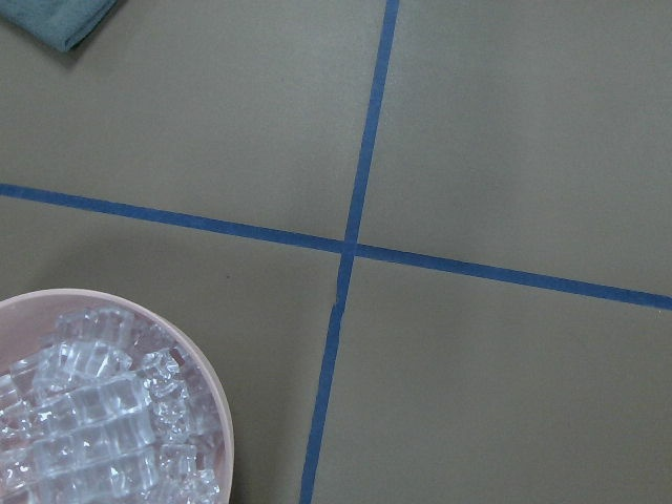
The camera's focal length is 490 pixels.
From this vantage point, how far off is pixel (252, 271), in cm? I'd say 38.1 cm.
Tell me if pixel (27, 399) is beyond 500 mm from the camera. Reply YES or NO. NO
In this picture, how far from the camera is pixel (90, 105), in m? It's about 0.396 m away.
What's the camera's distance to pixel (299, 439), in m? The camera is 0.369 m from pixel (299, 439).
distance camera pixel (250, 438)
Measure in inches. Roughly 14.5 in from the viewpoint.
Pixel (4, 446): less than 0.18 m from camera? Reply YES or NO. NO
